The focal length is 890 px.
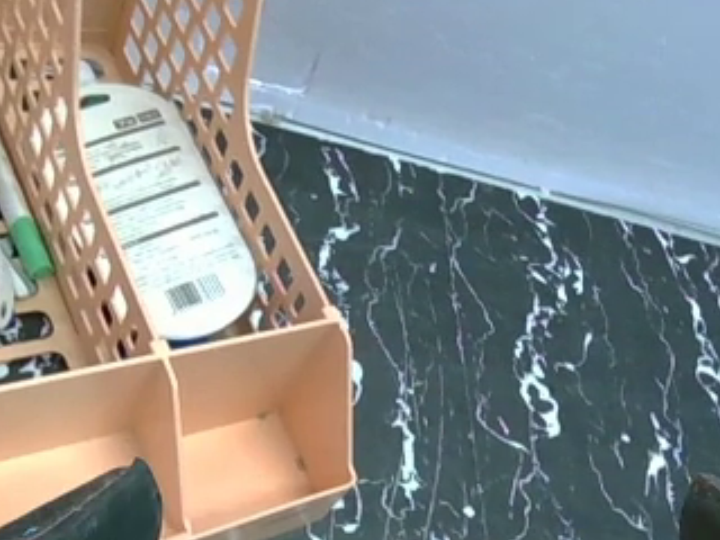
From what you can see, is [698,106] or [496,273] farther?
[698,106]

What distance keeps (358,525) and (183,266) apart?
154 millimetres

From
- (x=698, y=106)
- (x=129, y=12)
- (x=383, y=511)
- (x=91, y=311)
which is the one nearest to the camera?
(x=91, y=311)

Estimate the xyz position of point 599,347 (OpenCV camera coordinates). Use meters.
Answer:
(0.162, 0.052, 0.583)

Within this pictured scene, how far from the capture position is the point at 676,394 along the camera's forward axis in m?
0.585

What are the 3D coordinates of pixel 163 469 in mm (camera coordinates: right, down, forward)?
(-82, 83, 367)

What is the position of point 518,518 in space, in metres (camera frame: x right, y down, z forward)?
(0.088, 0.138, 0.475)

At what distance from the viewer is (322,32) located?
0.575 metres

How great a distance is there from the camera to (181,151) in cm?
47.7

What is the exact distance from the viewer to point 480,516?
0.466m

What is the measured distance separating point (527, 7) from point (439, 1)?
5.6cm

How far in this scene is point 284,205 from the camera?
1.798ft

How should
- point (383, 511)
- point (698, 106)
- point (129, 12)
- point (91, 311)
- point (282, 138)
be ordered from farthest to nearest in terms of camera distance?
point (698, 106) > point (282, 138) > point (129, 12) > point (383, 511) > point (91, 311)

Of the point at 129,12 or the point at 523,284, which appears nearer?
the point at 129,12

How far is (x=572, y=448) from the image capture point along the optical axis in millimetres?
520

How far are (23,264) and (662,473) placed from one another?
389mm

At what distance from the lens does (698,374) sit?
1.989 ft

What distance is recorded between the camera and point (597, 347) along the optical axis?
0.582 meters

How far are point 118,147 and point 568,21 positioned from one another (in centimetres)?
29.4

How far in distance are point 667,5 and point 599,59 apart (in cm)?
5.4

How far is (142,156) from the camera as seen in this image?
472mm

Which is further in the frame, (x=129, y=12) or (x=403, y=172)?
(x=403, y=172)

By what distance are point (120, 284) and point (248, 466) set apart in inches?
4.40
